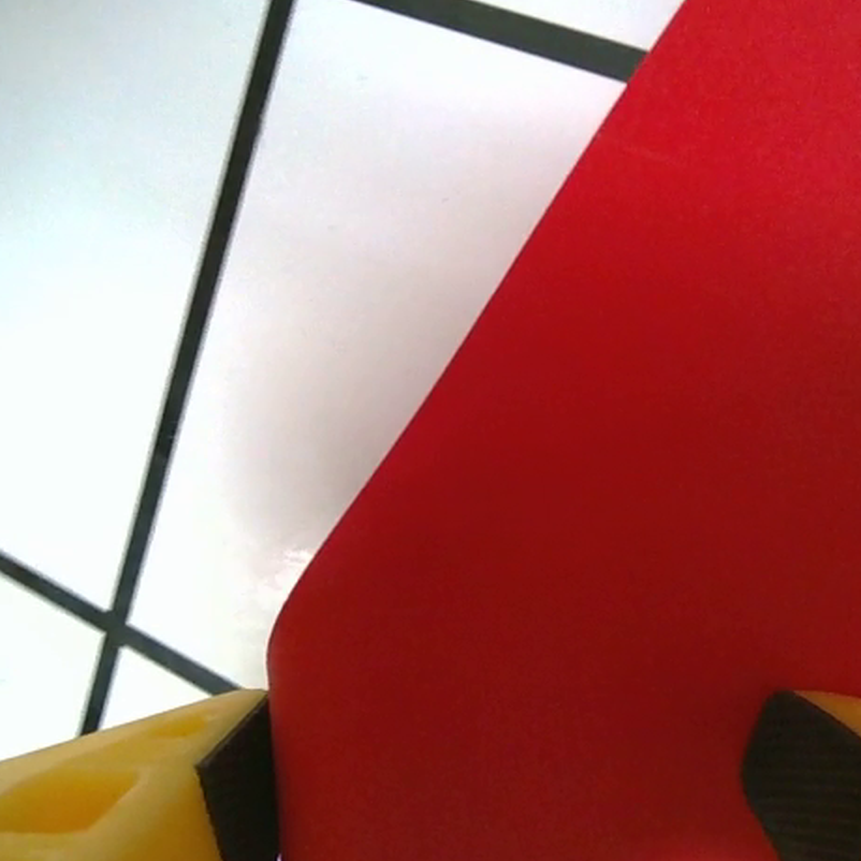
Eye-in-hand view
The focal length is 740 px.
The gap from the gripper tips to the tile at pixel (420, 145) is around 2.9 inches.
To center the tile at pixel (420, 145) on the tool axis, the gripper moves 0.6 inches left and 2.6 inches up.
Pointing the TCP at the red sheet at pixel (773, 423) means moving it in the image up.
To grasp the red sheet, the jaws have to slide right.
